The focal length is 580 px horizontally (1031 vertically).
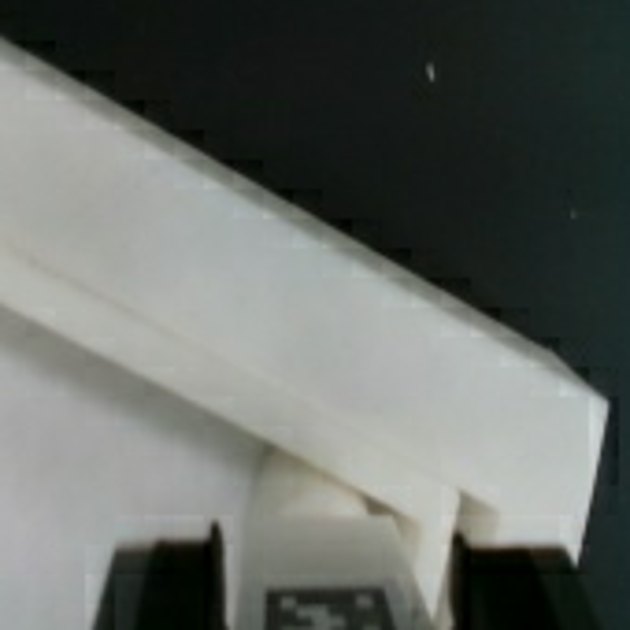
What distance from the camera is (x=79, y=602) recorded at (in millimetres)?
156

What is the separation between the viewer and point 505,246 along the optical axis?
0.523 ft

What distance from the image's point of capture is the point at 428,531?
13.4cm

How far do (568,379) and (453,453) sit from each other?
0.093 ft

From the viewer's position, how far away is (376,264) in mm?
136

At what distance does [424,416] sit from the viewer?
0.132m

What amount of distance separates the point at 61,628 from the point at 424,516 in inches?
3.82

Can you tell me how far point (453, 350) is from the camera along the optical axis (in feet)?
0.430

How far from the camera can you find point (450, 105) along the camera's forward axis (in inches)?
6.06

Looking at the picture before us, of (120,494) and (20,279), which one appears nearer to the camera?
(20,279)

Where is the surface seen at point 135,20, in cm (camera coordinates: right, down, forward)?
(-4.5, -4.1, 14.3)

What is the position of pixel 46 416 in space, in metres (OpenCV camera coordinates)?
(-0.069, 0.015, 0.150)

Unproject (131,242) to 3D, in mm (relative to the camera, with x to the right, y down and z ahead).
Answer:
(-38, -9, 121)

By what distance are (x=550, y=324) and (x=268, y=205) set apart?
0.084m

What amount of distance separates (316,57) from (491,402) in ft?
0.210

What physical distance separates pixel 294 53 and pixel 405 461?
6.4cm

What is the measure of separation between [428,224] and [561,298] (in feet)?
0.129

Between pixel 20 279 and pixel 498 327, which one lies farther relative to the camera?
pixel 498 327

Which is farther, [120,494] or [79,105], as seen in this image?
[120,494]

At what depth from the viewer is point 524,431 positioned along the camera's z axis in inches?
5.32

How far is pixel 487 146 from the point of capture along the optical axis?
0.156m
